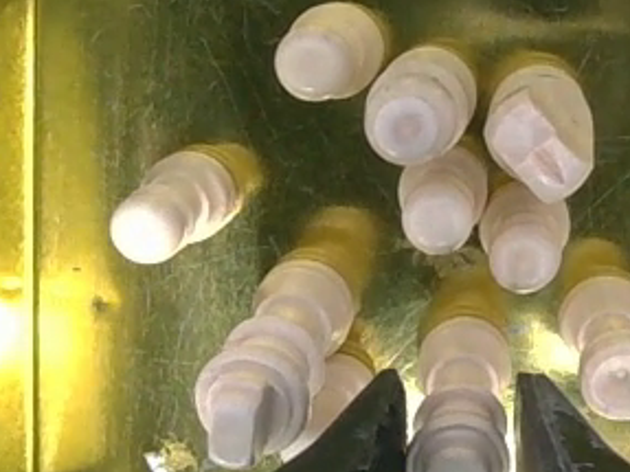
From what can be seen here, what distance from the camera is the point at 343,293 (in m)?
0.170

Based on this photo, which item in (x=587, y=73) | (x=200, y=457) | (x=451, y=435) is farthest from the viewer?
(x=200, y=457)

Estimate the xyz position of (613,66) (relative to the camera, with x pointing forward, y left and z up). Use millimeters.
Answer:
(160, -52, 29)

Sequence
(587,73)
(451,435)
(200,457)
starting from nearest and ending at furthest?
(451,435)
(587,73)
(200,457)

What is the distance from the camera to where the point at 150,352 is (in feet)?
0.637

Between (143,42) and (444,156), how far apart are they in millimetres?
59

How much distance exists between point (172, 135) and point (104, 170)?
1.5 cm

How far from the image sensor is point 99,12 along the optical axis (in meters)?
0.177

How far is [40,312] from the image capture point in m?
0.194

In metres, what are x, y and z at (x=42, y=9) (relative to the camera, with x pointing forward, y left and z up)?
(0.177, 0.047, 0.039)

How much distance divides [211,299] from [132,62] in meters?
0.046

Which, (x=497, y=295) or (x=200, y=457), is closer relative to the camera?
(x=497, y=295)

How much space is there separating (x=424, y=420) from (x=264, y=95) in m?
0.069

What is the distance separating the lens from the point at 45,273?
0.192m

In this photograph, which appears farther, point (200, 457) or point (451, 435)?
point (200, 457)

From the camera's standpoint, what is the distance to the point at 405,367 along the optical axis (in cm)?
18.2

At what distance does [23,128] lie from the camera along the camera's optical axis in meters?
0.180

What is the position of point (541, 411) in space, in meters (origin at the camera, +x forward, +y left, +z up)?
(0.115, -0.028, -0.022)

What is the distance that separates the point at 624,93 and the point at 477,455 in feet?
0.232

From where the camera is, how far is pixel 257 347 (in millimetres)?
145

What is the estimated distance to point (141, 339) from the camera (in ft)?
0.635

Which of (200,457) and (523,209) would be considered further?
(200,457)

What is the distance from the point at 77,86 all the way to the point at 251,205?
0.037 m
